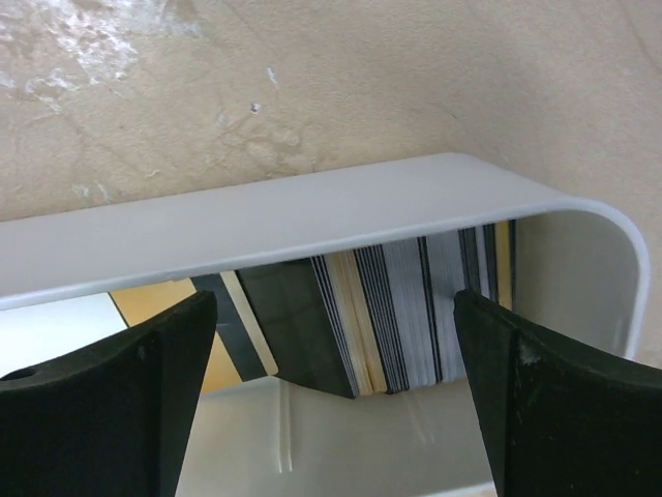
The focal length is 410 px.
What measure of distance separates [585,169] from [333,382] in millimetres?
149

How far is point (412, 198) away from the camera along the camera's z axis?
120 mm

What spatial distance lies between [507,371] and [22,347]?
202mm

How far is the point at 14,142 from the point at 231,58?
0.086m

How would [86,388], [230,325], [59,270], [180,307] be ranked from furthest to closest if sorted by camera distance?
[230,325], [180,307], [59,270], [86,388]

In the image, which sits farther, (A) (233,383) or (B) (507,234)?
(A) (233,383)

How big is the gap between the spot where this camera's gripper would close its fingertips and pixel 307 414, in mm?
63

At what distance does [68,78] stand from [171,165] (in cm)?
4.4

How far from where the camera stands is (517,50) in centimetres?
15.9

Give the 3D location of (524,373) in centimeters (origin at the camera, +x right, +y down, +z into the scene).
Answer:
(4.3, 2.8, 9.3)

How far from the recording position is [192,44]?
14.3cm

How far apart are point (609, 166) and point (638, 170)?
0.016 metres

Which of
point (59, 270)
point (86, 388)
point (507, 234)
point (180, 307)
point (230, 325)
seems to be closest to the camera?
point (86, 388)

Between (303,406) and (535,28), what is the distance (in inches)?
7.22

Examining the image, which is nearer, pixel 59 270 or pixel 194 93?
pixel 59 270

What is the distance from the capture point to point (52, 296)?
0.304 feet

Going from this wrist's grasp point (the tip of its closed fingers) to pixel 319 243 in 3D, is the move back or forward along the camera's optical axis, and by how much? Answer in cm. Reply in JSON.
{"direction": "back", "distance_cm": 5.2}

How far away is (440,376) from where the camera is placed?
0.552 ft

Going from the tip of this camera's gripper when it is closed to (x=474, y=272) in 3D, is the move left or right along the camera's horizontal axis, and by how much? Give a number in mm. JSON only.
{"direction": "right", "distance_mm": 51}

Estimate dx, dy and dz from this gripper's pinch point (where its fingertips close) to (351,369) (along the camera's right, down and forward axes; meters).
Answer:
(0.007, 0.031, 0.016)

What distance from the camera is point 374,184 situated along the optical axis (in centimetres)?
13.9

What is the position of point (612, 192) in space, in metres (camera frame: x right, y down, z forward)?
(0.131, -0.029, 0.191)

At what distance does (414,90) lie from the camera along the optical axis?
16.0 centimetres

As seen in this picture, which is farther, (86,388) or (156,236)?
(156,236)

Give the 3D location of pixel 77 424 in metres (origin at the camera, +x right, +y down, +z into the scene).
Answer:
(-0.046, 0.030, 0.070)

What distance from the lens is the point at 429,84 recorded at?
0.160 m

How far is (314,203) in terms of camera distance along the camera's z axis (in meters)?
0.128
